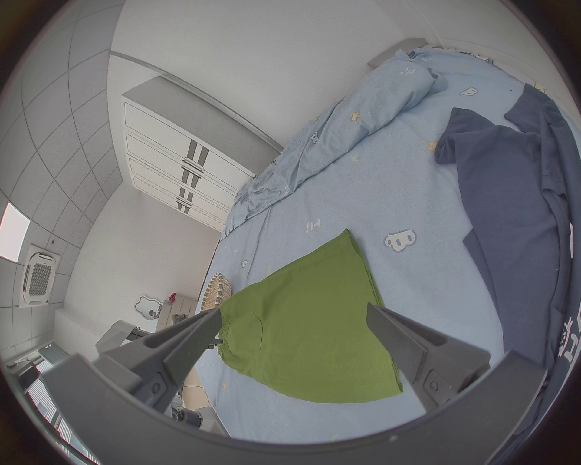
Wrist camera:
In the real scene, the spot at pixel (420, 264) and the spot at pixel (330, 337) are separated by 0.180 m, point to point.
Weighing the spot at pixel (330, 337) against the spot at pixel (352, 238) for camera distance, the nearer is the spot at pixel (330, 337).
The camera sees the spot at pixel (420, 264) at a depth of 0.181 m.
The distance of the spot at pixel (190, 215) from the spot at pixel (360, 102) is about 2.586 m.
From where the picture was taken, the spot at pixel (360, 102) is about 0.381 m away.
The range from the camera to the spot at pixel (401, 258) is 0.208 m.
